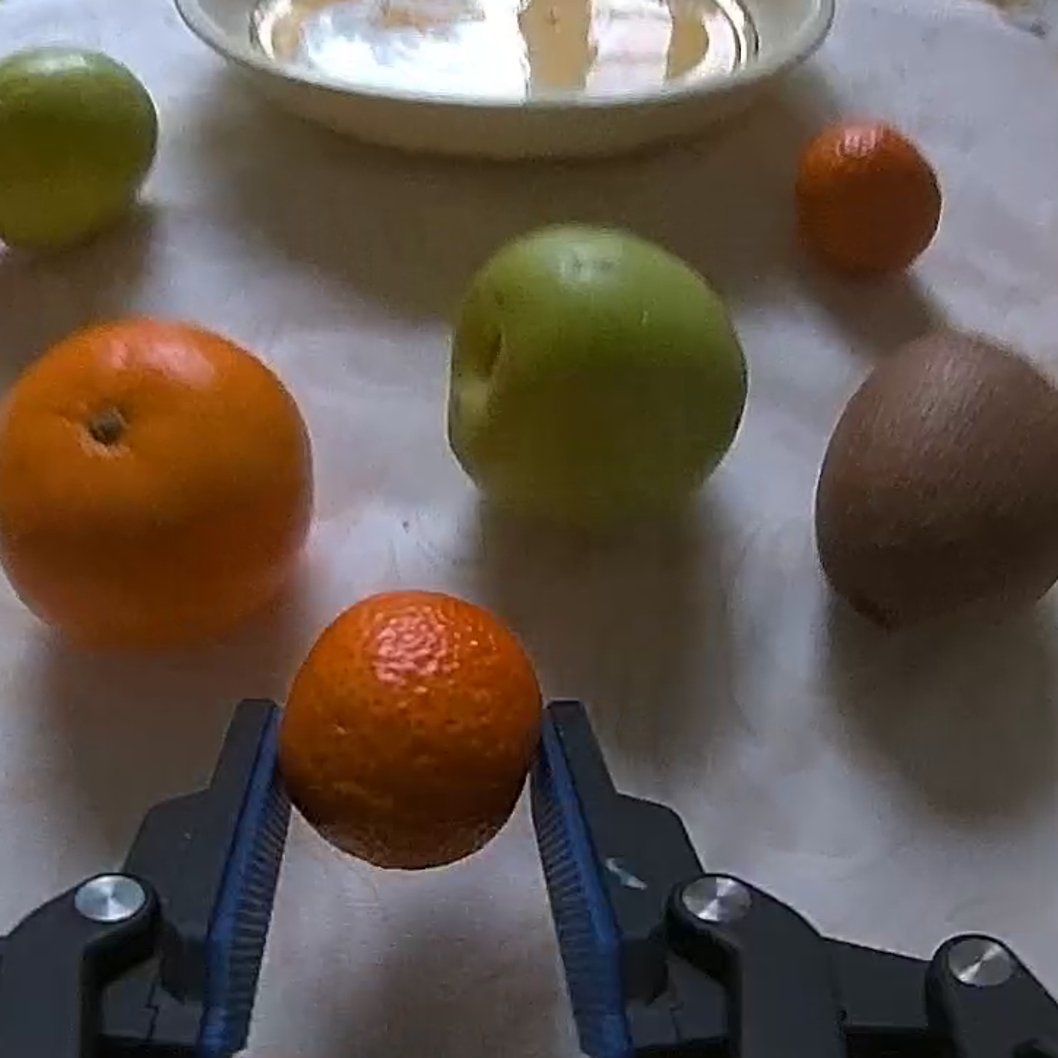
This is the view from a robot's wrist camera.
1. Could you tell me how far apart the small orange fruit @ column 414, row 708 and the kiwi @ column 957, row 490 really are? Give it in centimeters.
9.7 cm
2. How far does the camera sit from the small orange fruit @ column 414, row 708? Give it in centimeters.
10.2 cm
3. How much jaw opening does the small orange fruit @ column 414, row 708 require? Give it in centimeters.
3.1 cm
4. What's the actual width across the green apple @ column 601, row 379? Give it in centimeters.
5.1 cm
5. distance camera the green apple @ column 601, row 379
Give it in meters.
0.135 m
